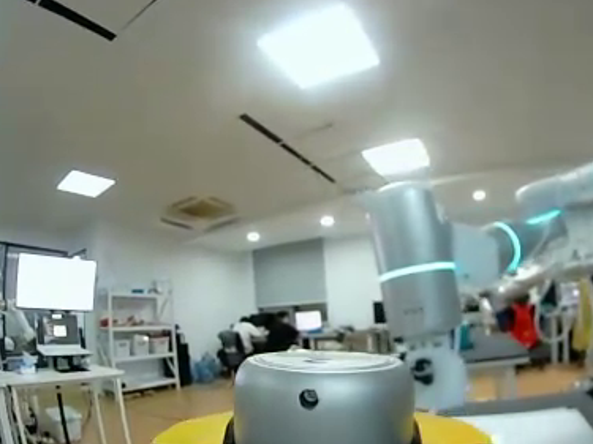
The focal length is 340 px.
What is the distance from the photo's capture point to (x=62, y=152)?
2.62 metres

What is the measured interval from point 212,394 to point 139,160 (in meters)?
3.12

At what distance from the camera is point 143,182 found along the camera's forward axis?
11.735 feet

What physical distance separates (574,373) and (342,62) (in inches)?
156.02

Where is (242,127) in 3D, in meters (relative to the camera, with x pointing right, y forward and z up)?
(-0.472, 2.822, 0.832)

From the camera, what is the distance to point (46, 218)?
13.153 ft

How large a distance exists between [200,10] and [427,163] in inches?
113.87

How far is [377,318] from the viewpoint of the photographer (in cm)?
462.1

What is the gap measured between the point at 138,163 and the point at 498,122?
3523mm

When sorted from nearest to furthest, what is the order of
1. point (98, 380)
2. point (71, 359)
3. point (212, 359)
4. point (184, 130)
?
point (98, 380) → point (71, 359) → point (184, 130) → point (212, 359)

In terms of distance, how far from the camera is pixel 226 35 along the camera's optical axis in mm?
1803

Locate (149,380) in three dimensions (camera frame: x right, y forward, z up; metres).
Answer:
(-2.209, 4.162, -2.201)

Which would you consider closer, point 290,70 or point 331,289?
point 290,70

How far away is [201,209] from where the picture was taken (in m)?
4.56

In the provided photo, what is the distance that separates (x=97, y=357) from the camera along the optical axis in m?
3.89

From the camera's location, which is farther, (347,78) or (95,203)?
(95,203)

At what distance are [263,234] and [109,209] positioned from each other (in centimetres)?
245.6

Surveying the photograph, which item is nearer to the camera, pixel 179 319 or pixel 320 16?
pixel 320 16

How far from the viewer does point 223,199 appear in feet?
14.24

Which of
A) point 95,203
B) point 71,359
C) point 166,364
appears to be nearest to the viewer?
point 71,359

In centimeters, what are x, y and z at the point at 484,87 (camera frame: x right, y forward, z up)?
(144.2, 222.0, 113.4)

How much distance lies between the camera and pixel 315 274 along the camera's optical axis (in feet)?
17.49

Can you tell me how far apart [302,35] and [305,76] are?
387mm
